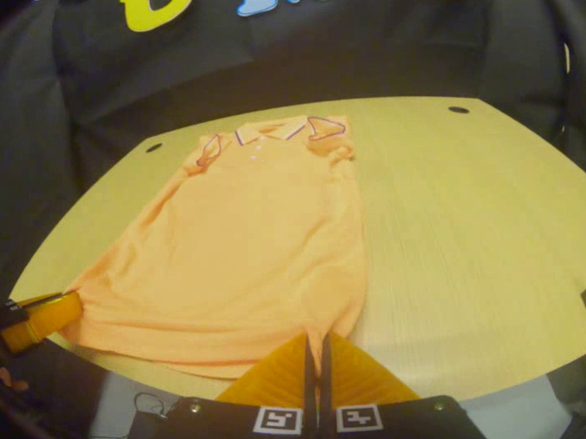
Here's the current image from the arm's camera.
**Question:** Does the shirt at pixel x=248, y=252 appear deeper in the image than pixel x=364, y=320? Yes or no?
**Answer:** Yes

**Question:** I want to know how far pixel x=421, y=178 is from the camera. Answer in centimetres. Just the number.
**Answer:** 31.8

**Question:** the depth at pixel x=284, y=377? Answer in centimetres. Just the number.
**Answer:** 9.4

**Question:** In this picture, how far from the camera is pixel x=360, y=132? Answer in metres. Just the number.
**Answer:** 0.470

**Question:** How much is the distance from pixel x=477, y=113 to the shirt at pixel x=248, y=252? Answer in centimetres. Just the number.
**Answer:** 63.0

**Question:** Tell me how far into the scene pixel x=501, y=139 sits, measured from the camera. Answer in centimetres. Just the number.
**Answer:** 36.8

